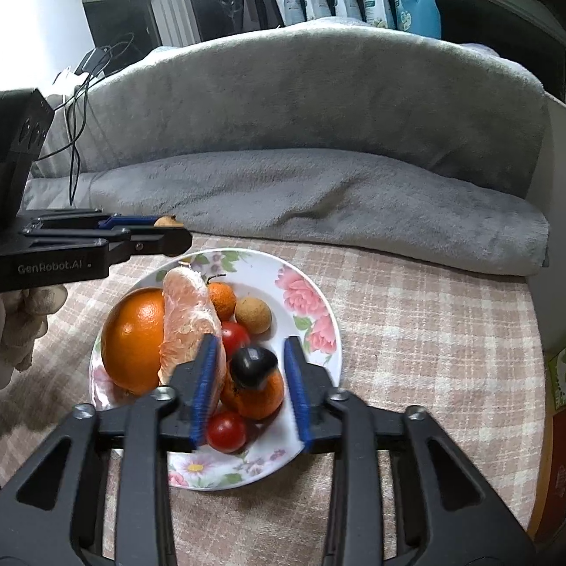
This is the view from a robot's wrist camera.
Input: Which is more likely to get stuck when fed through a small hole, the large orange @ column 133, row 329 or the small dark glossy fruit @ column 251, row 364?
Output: The large orange.
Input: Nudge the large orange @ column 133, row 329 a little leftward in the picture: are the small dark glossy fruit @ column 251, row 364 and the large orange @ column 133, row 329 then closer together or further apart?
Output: Further apart.
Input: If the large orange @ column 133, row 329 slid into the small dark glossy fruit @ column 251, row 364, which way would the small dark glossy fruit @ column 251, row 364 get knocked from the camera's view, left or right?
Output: Right.
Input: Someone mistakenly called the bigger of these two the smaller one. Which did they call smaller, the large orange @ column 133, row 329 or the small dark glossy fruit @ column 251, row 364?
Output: The large orange.
